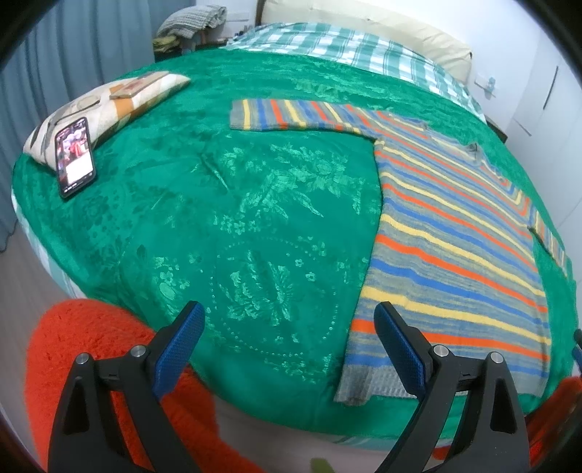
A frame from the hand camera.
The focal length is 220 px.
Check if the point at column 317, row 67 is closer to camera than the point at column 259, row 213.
No.

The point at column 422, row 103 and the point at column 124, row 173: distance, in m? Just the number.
0.811

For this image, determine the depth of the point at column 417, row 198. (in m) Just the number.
0.238

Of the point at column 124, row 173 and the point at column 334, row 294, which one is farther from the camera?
point at column 124, row 173

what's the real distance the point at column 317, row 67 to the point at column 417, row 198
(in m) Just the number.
0.683

